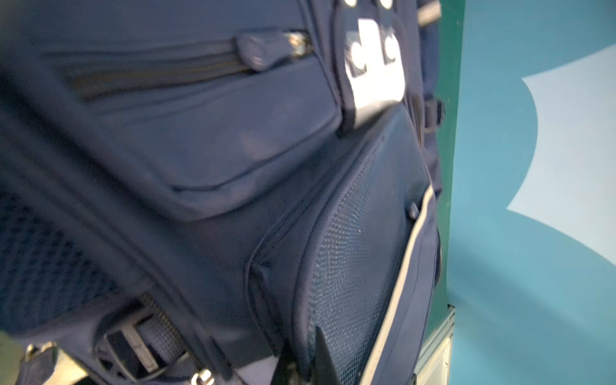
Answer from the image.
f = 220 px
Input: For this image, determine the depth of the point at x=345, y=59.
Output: It's roughly 12 cm from the lens.
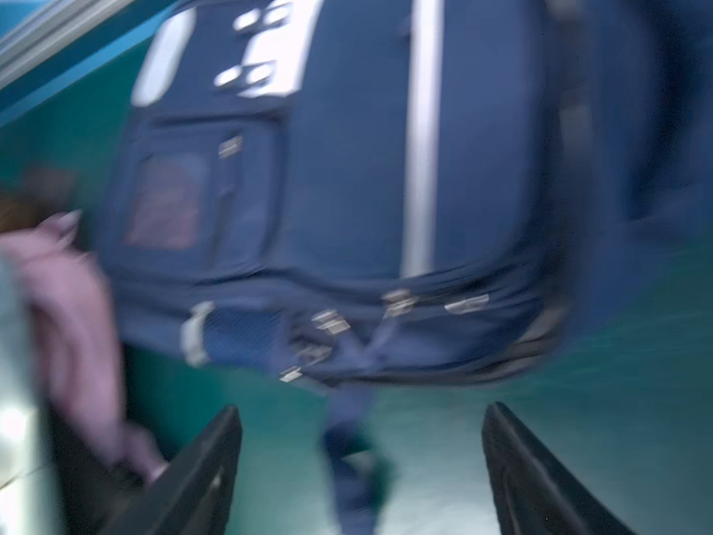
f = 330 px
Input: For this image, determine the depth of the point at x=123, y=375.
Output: It's roughly 33 cm from the lens.
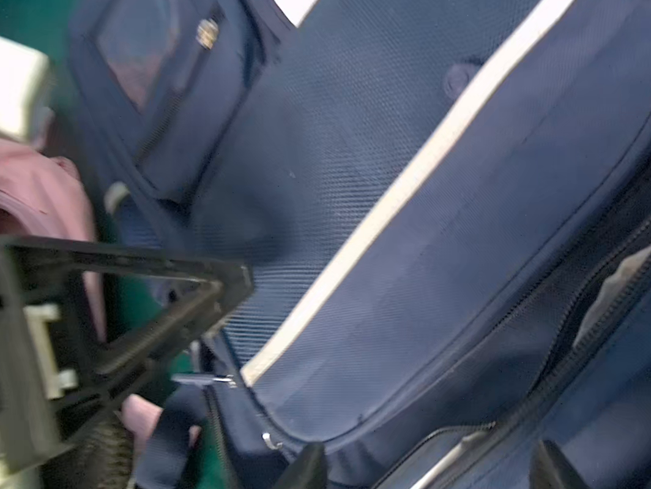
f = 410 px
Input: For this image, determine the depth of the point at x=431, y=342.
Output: It's roughly 15 cm from the lens.
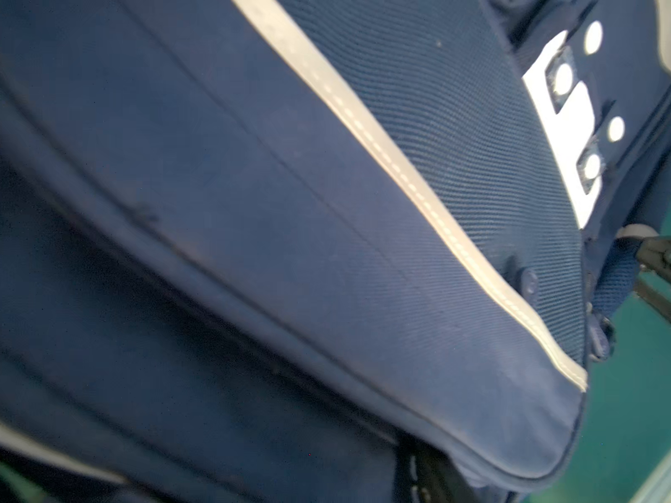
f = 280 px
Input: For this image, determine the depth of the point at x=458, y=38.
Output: It's roughly 9 cm from the lens.
